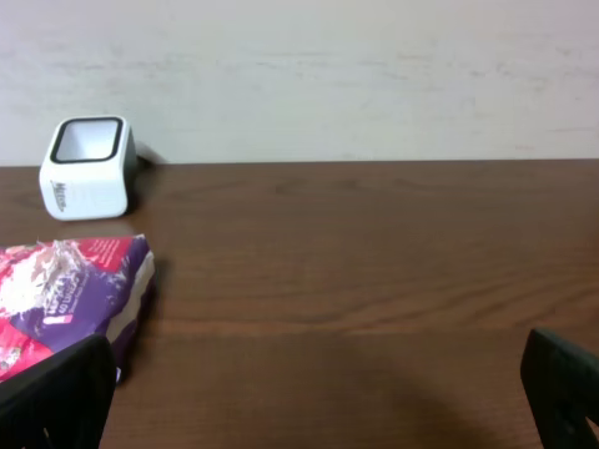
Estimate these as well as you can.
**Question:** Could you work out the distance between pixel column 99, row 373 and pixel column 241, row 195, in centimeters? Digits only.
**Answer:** 43.4

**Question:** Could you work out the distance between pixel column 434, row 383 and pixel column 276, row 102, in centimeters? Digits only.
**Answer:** 41.6

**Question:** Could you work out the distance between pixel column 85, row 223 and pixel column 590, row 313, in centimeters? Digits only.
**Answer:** 50.7

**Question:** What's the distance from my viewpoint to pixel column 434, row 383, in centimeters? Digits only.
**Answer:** 27.5

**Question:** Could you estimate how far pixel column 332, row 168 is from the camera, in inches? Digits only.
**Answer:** 22.9

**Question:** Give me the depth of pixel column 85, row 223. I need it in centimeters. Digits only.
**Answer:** 46.0

